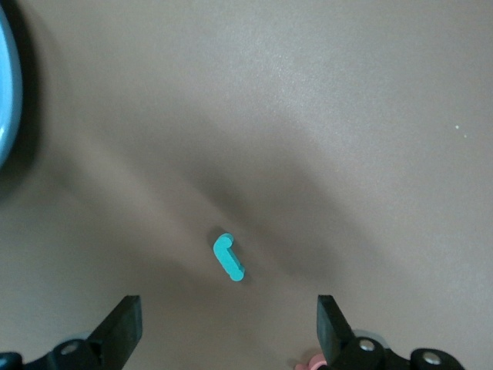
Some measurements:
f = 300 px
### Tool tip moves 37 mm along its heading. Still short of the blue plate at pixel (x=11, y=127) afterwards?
No.

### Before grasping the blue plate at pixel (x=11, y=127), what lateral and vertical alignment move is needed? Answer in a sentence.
Depth aside, aligning with the blue plate at pixel (x=11, y=127) needs a move of 135 mm to the left and 98 mm up.

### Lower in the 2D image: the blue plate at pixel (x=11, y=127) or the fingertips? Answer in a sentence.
In the 2D image, the fingertips appear lower than the blue plate at pixel (x=11, y=127).

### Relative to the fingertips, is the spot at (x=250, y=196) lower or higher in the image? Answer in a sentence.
In the image, the spot at (x=250, y=196) appears higher than the fingertips.

